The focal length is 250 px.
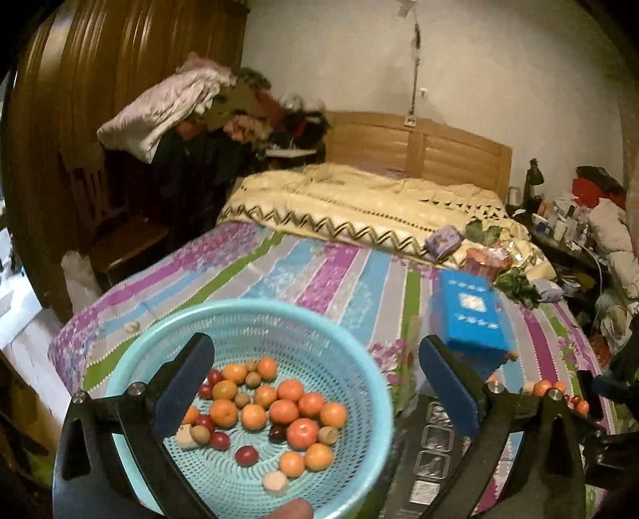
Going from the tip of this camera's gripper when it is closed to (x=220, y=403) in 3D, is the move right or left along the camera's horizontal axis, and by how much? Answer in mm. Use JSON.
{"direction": "left", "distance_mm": 137}

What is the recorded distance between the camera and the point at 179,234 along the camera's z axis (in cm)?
109.5

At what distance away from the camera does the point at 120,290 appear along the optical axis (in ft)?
1.65

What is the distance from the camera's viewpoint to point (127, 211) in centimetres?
105.8

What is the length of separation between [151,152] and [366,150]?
4.611ft

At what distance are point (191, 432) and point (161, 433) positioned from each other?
0.903 ft

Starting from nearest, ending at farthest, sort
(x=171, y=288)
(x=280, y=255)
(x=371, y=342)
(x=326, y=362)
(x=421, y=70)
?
1. (x=326, y=362)
2. (x=371, y=342)
3. (x=171, y=288)
4. (x=280, y=255)
5. (x=421, y=70)

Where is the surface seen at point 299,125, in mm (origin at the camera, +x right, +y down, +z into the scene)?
(-135, -986, 1510)

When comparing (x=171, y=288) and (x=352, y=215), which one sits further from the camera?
(x=352, y=215)

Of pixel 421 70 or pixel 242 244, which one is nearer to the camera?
pixel 242 244

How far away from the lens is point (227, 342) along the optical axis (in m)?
0.38

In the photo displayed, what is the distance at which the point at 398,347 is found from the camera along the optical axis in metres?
0.45

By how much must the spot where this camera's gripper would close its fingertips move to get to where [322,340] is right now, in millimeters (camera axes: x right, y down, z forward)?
(5, 74, 221)

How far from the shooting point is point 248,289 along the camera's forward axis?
57.3cm

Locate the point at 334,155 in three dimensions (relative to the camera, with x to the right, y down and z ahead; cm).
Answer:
(11.7, -84.3, 173.3)

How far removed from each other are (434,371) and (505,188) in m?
1.91

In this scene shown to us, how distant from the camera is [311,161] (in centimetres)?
163.9

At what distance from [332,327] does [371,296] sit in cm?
27.5

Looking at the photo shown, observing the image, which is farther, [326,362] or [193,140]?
[193,140]

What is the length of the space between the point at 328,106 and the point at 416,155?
0.77 metres

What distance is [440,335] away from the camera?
0.819ft

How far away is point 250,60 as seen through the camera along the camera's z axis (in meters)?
1.58

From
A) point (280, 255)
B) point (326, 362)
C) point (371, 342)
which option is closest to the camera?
point (326, 362)

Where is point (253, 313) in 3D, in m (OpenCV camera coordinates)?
(-0.105, 0.074, 0.377)

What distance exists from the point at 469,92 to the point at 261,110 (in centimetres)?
147.4

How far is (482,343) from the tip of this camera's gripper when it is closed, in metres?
0.20

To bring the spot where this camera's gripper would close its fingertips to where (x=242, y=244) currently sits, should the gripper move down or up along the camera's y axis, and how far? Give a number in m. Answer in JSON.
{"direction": "up", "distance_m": 0.105}
